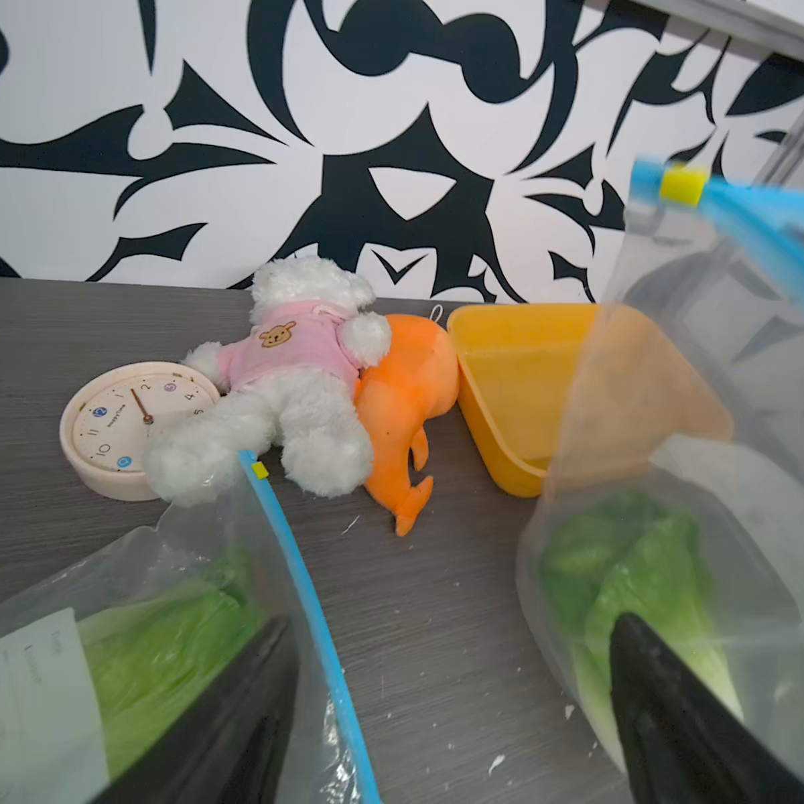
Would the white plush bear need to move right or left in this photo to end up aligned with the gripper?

right

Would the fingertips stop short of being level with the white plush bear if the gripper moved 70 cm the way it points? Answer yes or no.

No

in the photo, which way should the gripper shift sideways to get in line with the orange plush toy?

left

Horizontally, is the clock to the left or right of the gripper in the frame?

left

